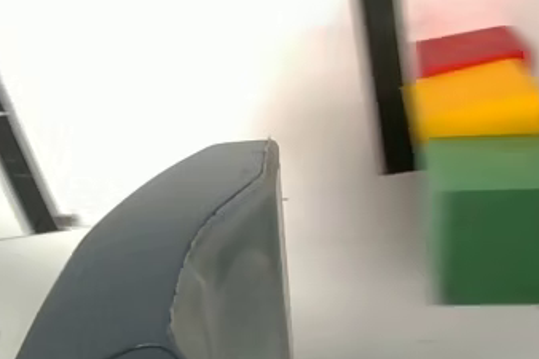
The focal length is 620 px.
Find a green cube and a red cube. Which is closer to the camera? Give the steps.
Green cube: pixel (504, 200), depth: about 17.3 cm
Red cube: pixel (472, 48), depth: about 24.7 cm
Compare the depths: 17.3 < 24.7
Closer: green cube
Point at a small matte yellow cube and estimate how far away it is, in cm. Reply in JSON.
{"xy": [493, 99], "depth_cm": 20.4}
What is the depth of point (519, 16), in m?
0.261
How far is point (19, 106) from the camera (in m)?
0.299
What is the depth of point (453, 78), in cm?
23.1
